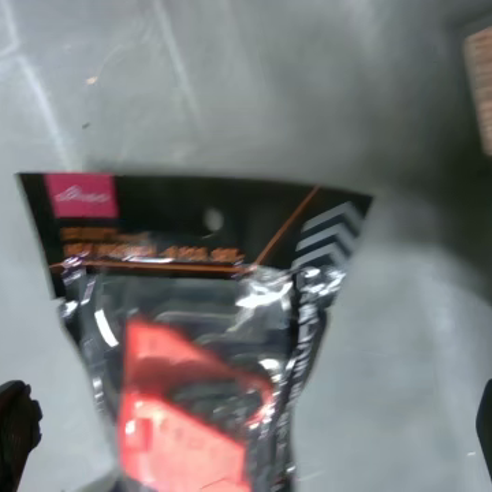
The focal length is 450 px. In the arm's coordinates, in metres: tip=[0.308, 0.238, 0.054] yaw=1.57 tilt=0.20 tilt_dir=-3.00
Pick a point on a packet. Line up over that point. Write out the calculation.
Packet: pixel (197, 261)
Going straight down, the gripper lands at: (257, 344)
Error right in the picture ≈ -0.015 m
Error up in the picture ≈ 0.024 m
Picture right, in the arm's axes = (cos(yaw), sin(yaw)) = (cos(1.57), sin(1.57)) = (0.001, 1.000)
Picture up, in the arm's axes = (-sin(yaw), cos(yaw)) = (-1.000, 0.001)
Move = error right × picture right + error up × picture up = -0.015 × (0.001, 1.000) + 0.024 × (-1.000, 0.001) = (-0.024, -0.015) m
Goal = tip + move = (0.308, 0.238) + (-0.024, -0.015) = (0.284, 0.223) m
Distance to move = √((-0.024)² + (-0.015)²) = 0.028 m
Lined up before the move (within 0.02 m)? 0.028 ≥ 0.02, so no
